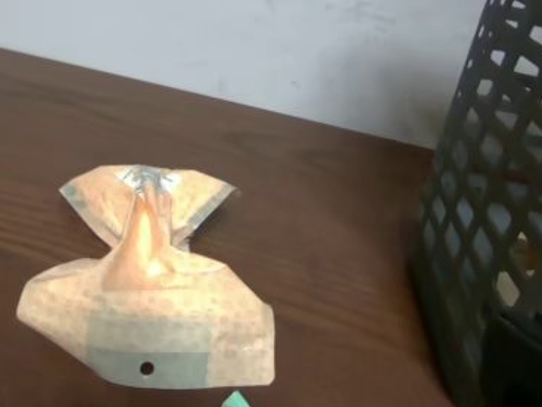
What side-to-side motion aligns the claw with the twisted cream packet? Use centimetres.
3.2 cm left
How far forward until the jaws are level with the twisted cream packet? Use centimetres.
12.9 cm
